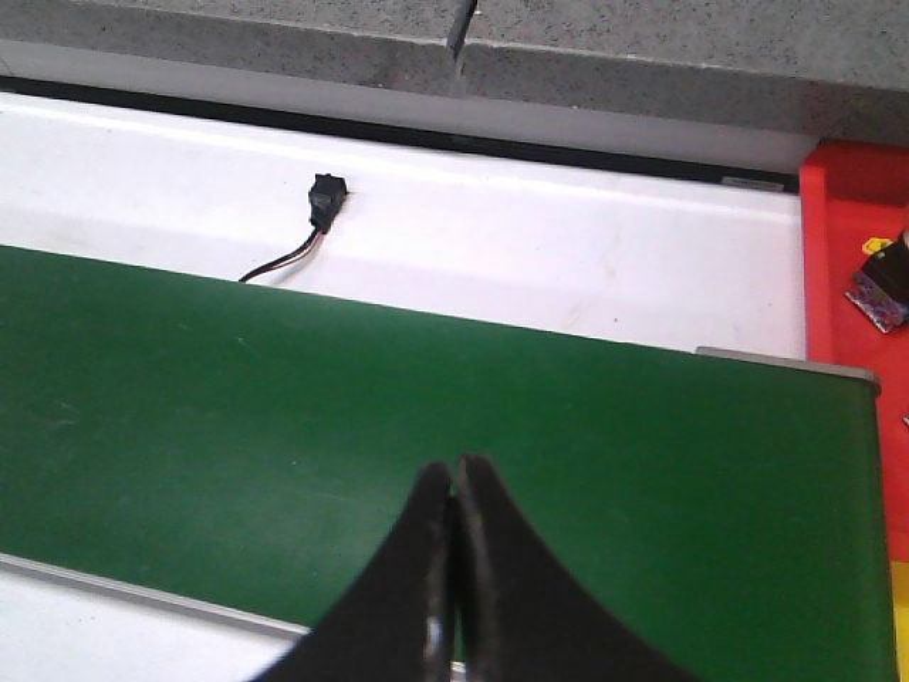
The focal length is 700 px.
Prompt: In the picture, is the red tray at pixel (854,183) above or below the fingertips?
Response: In the picture, the red tray at pixel (854,183) is above the fingertips.

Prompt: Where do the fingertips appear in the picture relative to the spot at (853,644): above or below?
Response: The fingertips appear above the spot at (853,644) in the picture.

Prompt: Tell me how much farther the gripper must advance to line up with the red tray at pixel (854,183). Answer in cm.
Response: 33.9 cm in the pointing direction.

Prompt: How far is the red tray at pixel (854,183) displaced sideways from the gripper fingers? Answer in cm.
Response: I'd say 24.2 cm right.

